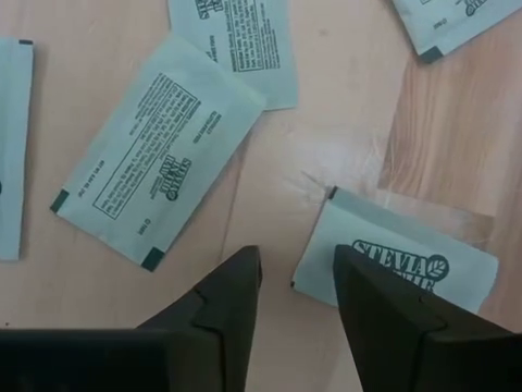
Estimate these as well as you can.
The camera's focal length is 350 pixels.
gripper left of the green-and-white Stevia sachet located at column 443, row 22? Yes
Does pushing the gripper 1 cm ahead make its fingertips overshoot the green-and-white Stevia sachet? No
